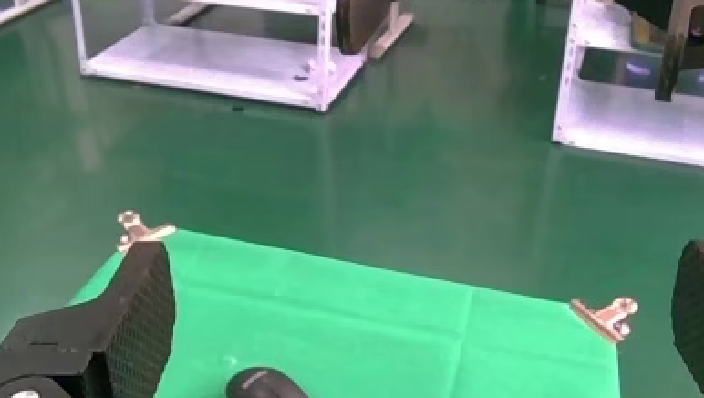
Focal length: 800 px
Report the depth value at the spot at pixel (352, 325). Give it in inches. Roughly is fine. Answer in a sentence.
From where the picture was taken, the spot at pixel (352, 325) is about 34 inches away.
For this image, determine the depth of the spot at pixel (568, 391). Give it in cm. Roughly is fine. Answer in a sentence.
From the viewpoint of this photo, the spot at pixel (568, 391) is 79 centimetres away.
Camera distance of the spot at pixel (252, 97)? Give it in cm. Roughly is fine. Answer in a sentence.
The distance from the camera to the spot at pixel (252, 97) is 268 centimetres.
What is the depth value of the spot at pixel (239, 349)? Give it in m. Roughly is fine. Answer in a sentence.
The spot at pixel (239, 349) appears at a camera distance of 0.82 metres.
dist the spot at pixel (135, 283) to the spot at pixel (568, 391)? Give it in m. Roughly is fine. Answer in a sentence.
The direct distance between the spot at pixel (135, 283) and the spot at pixel (568, 391) works out to 0.72 metres.
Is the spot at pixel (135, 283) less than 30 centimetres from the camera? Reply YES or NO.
YES.
